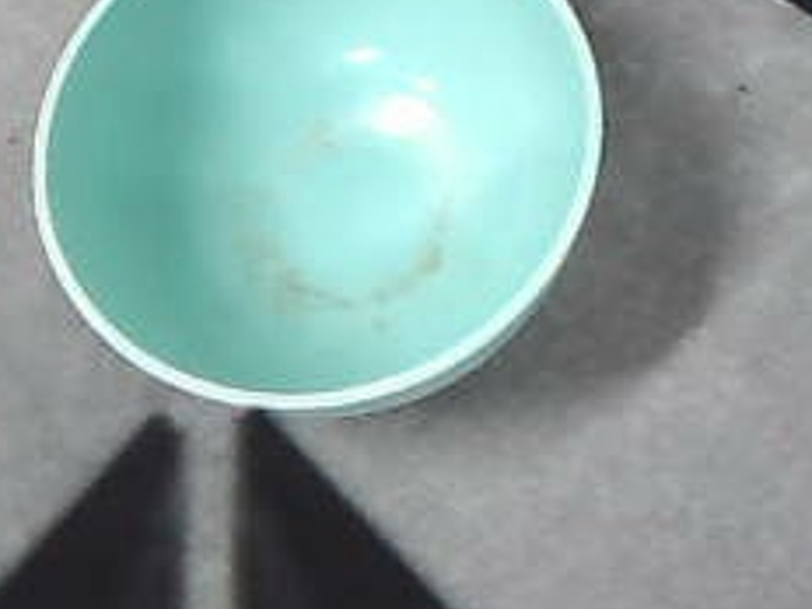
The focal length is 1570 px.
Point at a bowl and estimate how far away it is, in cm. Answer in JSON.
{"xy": [320, 134], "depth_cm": 38.6}
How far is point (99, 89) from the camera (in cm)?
35.9
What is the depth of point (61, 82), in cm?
35.0
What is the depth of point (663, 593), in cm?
32.1
